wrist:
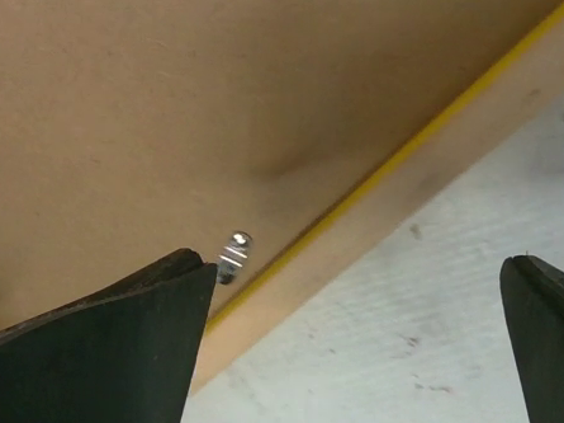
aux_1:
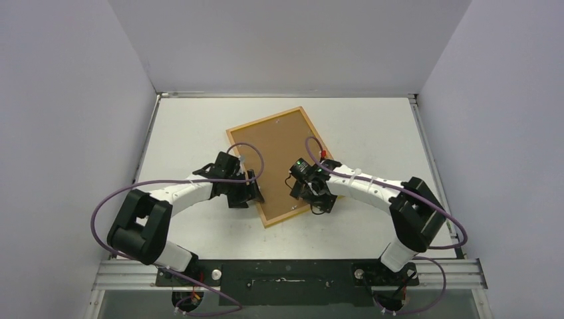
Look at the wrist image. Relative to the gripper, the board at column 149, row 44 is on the left.
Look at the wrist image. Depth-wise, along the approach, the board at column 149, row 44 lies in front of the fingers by 0.049 m.
